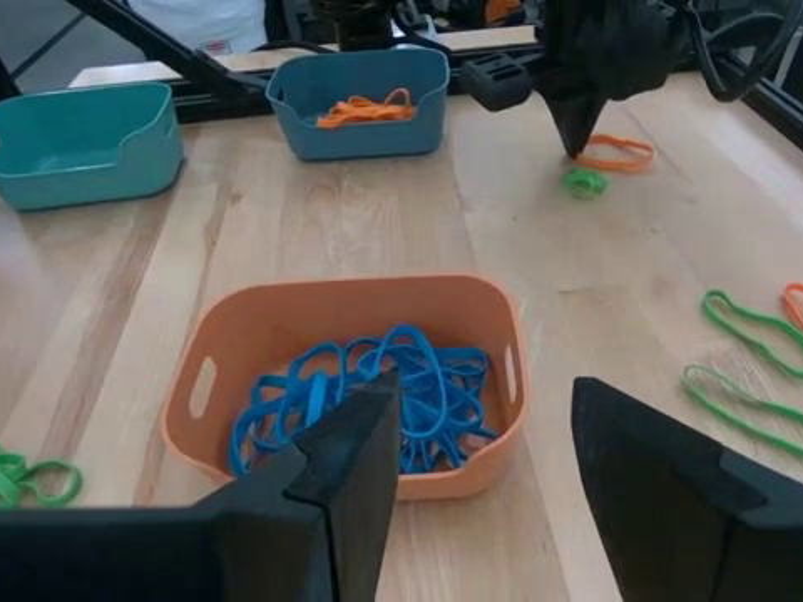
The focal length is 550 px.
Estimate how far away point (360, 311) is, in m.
0.29
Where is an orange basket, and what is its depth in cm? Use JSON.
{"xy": [265, 325], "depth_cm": 29.1}
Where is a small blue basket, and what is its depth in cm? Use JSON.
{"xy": [317, 81], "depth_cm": 51.5}
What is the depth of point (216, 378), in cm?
27.0
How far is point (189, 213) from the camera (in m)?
0.43
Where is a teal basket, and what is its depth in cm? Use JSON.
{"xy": [72, 147], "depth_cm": 49.6}
